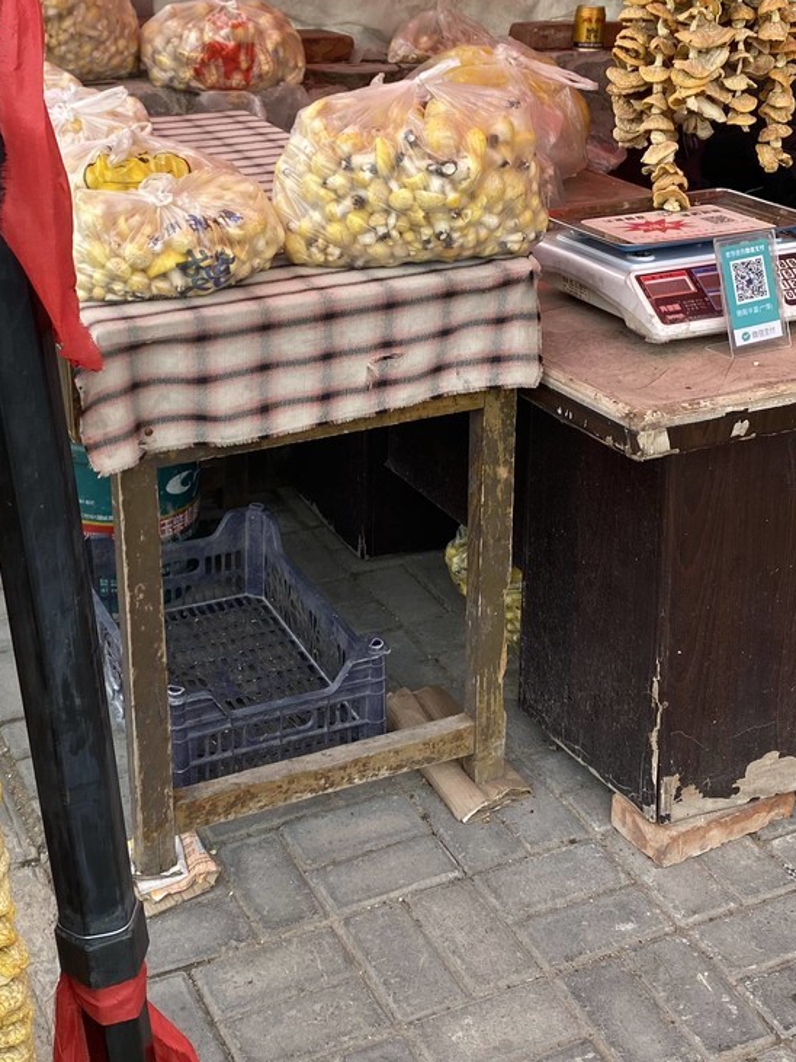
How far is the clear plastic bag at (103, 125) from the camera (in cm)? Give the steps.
Endpoints: (52, 127), (149, 127)
True span ~ 19.4 cm
Apparent span = 149 - 52 = 97 px
Focal length ~ 1510 px
Depth = focal length * true span / apparent span = 1510 * 19.4 / 97 = 302.0 cm
